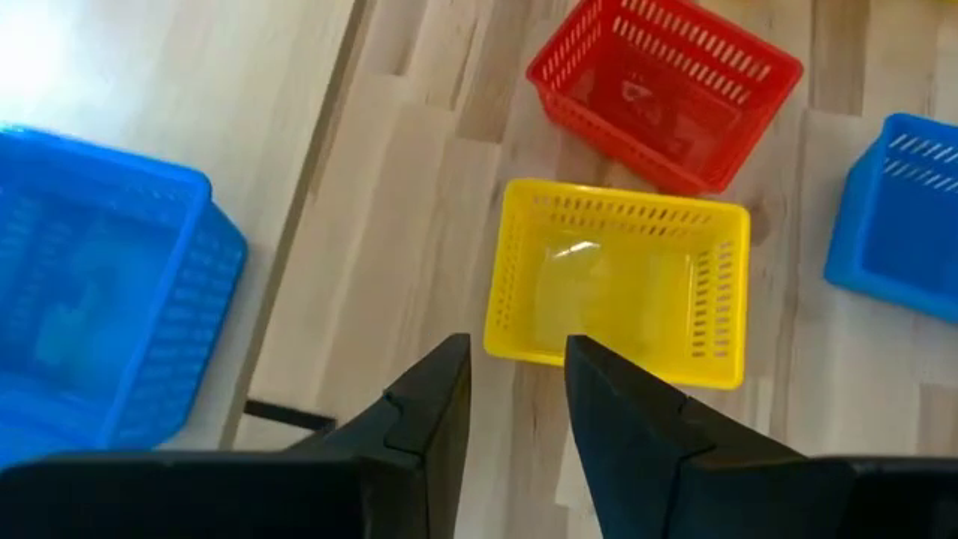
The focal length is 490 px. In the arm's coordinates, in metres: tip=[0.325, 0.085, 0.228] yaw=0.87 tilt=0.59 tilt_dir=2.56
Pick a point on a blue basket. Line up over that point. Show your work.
Blue basket: pixel (892, 253)
Where the gripper would land: (525, 382)
Offset right in the picture ~ 0.266 m
Offset up in the picture ~ 0.088 m
Picture right, in the arm's axes = (cos(yaw), sin(yaw)) = (cos(0.87), sin(0.87)) = (0.645, 0.764)
Picture up, in the arm's axes = (-sin(yaw), cos(yaw)) = (-0.764, 0.645)
Move = offset right * picture right + offset up * picture up = 0.266 * (0.645, 0.764) + 0.088 * (-0.764, 0.645) = (0.104, 0.260) m
Goal = tip + move = (0.325, 0.085) + (0.104, 0.260) = (0.429, 0.345) m
Length of the move = sqrt(0.104**2 + 0.260**2) = 0.280 m
Lined up already (within 0.02 m)? 0.280 >= 0.02, so no
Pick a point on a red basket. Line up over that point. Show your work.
Red basket: pixel (660, 81)
Where the gripper would land: (525, 382)
Offset right in the picture ~ 0.114 m
Offset up in the picture ~ 0.234 m
Picture right, in the arm's axes = (cos(yaw), sin(yaw)) = (cos(0.87), sin(0.87)) = (0.645, 0.764)
Picture up, in the arm's axes = (-sin(yaw), cos(yaw)) = (-0.764, 0.645)
Move = offset right * picture right + offset up * picture up = 0.114 * (0.645, 0.764) + 0.234 * (-0.764, 0.645) = (-0.105, 0.238) m
Goal = tip + move = (0.325, 0.085) + (-0.105, 0.238) = (0.220, 0.323) m
Length of the move = sqrt((-0.105)**2 + 0.238**2) = 0.260 m
Lined up already (within 0.02 m)? 0.260 >= 0.02, so no
